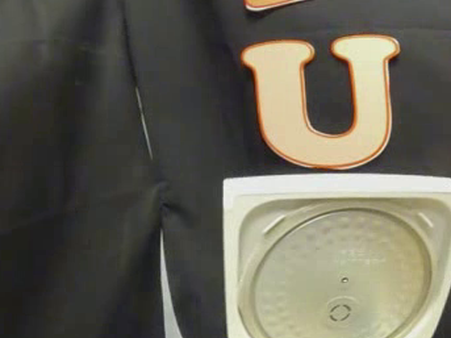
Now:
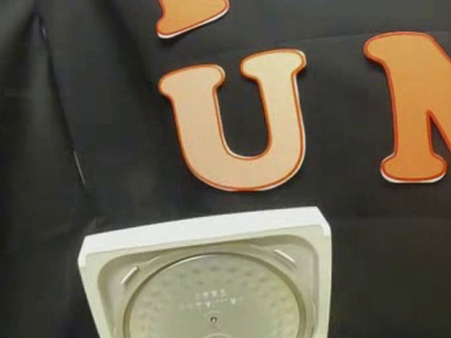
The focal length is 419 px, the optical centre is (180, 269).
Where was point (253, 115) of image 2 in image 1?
[340, 94]
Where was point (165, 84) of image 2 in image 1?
[248, 56]
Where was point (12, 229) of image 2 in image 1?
[77, 186]
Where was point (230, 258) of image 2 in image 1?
[376, 216]
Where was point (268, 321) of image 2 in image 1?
[394, 288]
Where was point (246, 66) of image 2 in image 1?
[337, 46]
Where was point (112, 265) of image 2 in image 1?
[258, 210]
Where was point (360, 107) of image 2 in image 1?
[445, 99]
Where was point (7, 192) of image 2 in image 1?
[75, 148]
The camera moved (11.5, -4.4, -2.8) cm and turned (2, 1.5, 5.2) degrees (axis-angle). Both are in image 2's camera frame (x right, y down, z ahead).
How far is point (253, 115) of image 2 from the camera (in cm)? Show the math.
In image 1: (340, 94)
Lens distortion: too large to triangulate
Depth ≈ 75.5 cm
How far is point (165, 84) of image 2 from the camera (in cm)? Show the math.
In image 1: (248, 56)
Lens distortion: too large to triangulate
Depth ≈ 84.0 cm
